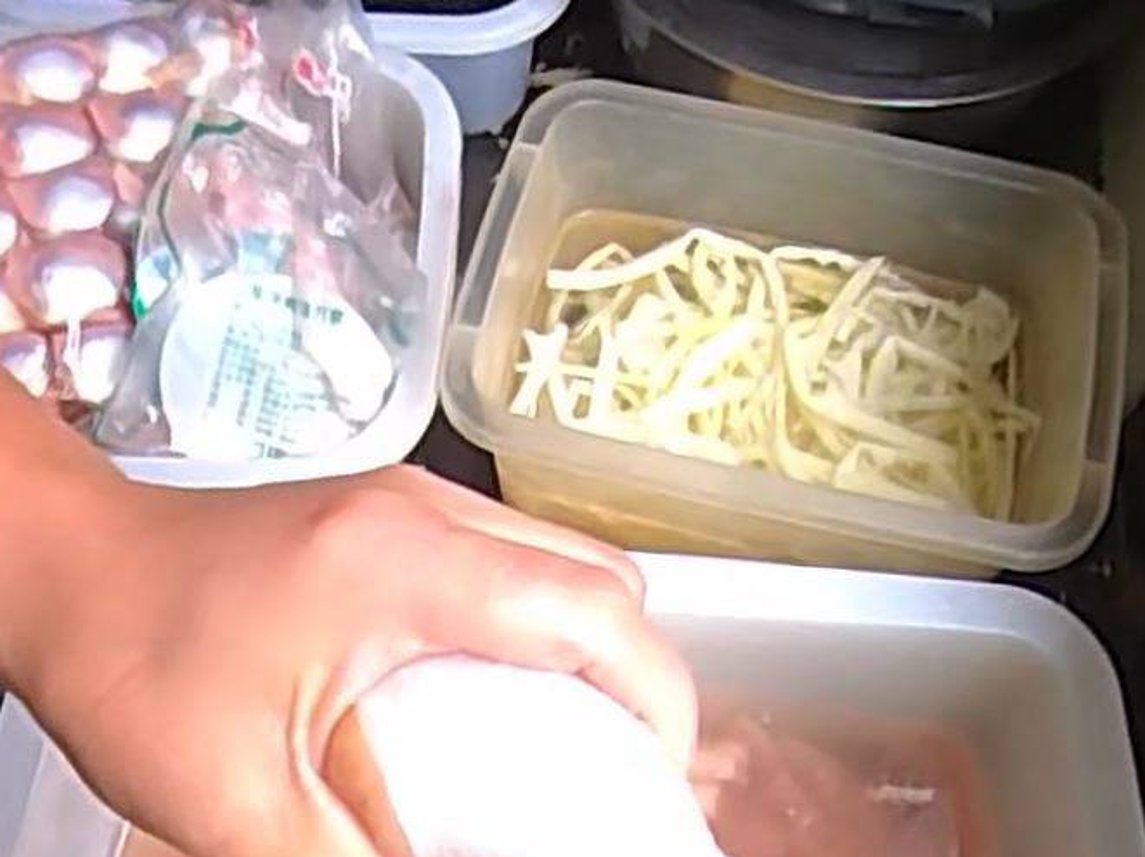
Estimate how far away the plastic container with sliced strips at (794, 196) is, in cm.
56.7
